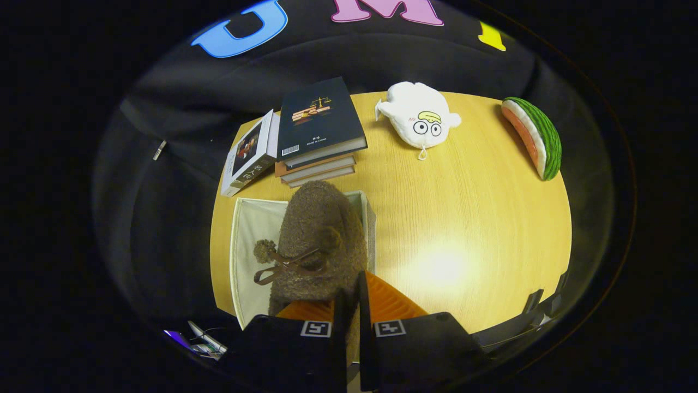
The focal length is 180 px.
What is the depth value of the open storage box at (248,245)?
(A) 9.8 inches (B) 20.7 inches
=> A
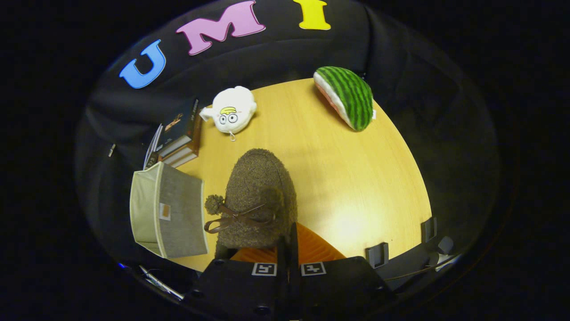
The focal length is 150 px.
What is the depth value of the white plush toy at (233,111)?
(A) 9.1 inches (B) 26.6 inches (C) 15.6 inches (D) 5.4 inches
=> C
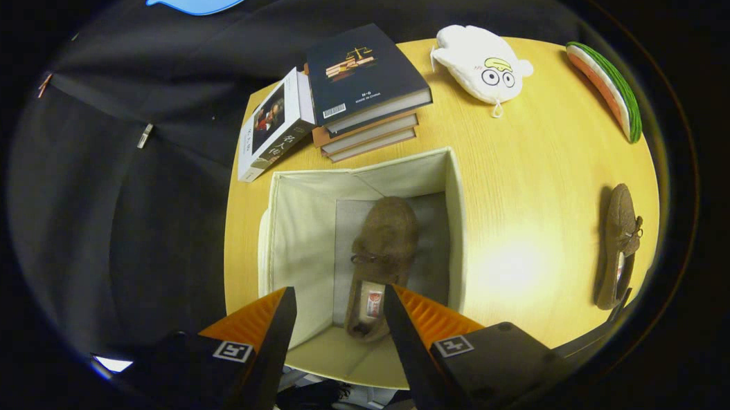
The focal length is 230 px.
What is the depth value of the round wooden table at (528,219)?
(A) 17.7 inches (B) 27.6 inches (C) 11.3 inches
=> C
